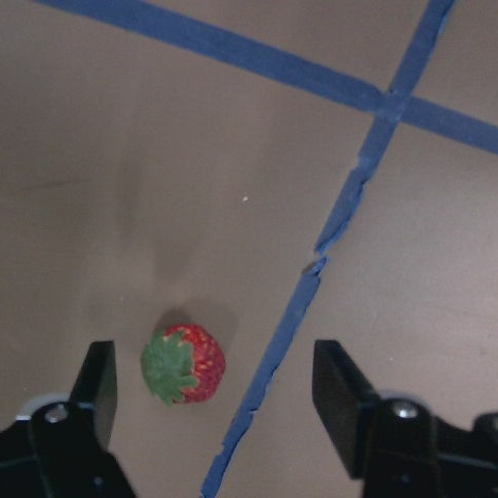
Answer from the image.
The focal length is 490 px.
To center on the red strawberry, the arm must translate left.
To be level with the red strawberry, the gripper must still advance 2.5 centimeters.
